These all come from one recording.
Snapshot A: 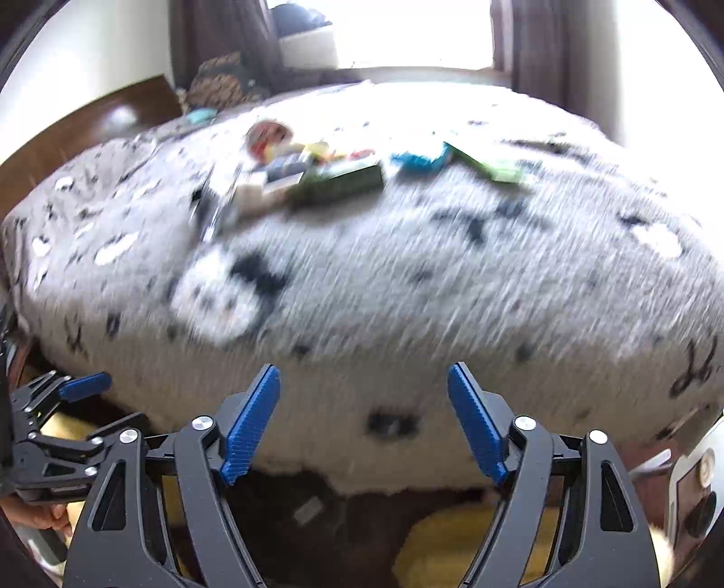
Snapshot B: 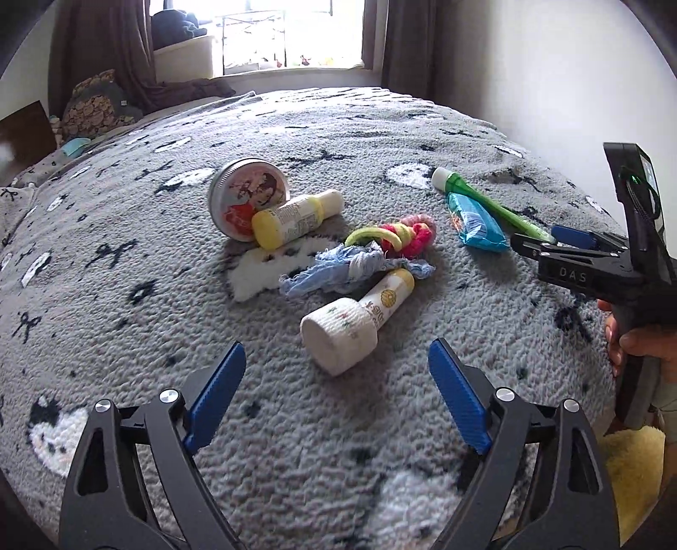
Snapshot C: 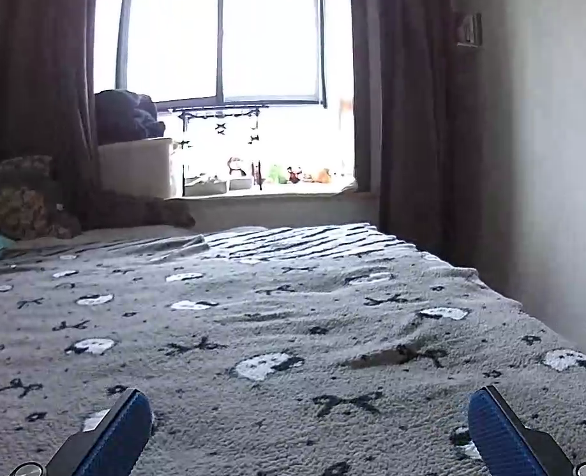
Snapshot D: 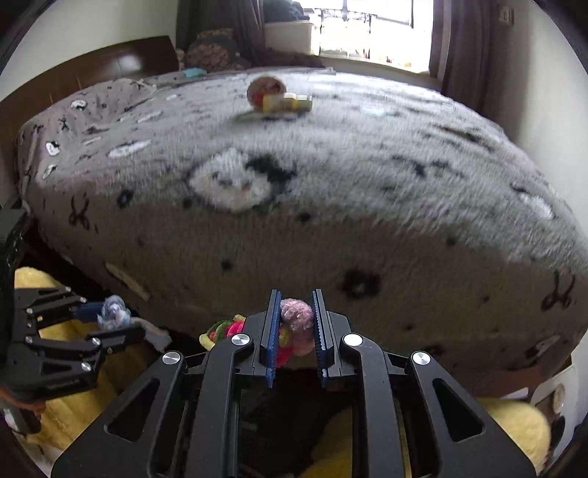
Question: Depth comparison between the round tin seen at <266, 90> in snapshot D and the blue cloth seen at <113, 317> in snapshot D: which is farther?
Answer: the round tin

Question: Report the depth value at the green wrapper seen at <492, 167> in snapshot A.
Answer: 7.8 in

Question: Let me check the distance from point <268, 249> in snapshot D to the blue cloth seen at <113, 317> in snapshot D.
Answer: 5.7 in

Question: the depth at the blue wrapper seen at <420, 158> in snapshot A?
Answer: 8.9 in

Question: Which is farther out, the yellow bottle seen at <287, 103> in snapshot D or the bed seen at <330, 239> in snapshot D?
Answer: the yellow bottle

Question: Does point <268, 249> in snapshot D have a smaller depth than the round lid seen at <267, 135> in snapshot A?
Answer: yes

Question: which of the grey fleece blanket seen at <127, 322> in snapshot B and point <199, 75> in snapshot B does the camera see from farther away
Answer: point <199, 75> in snapshot B

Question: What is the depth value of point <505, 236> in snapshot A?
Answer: 6.0 in

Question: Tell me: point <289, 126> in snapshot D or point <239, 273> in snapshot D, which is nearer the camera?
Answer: point <239, 273> in snapshot D

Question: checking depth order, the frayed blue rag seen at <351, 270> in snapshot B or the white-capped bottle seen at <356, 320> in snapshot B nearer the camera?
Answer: the white-capped bottle

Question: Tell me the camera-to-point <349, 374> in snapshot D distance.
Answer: 2.5 in

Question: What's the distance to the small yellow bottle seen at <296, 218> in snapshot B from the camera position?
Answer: 7.6 in

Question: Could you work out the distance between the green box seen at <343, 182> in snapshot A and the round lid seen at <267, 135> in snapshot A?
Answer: 7.2 in

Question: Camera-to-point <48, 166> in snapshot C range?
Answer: 65.7 in

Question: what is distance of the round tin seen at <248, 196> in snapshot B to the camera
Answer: 7.4 in

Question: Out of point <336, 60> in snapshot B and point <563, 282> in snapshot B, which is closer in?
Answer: point <563, 282> in snapshot B

